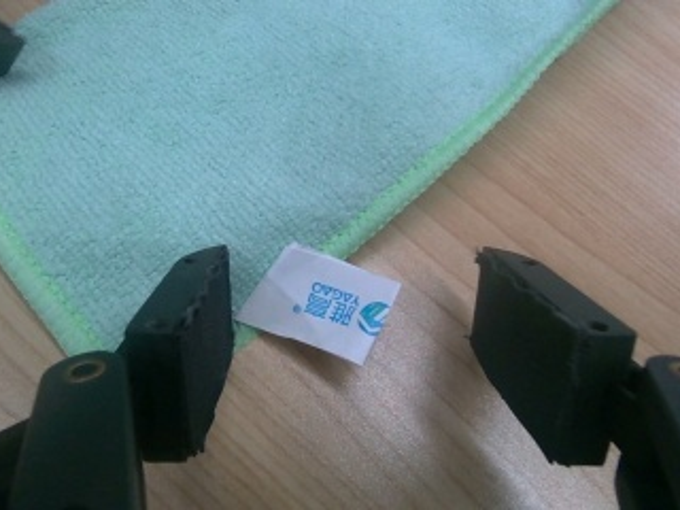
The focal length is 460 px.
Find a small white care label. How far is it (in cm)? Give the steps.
Pixel: (319, 302)
Opposite edges: (263, 281), (381, 324)
Size in the image = sqrt((381 - 263)^2 + (324 - 281)^2) = 126 px
Real size ≈ 2.9 cm
Depth = focal length * real size / size in the image = 460 * 2.9 / 126 = 10.6 cm
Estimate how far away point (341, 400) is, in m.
0.10
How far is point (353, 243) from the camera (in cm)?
11.2
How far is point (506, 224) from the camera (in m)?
0.12
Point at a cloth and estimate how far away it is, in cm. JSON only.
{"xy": [194, 124], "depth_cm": 11.7}
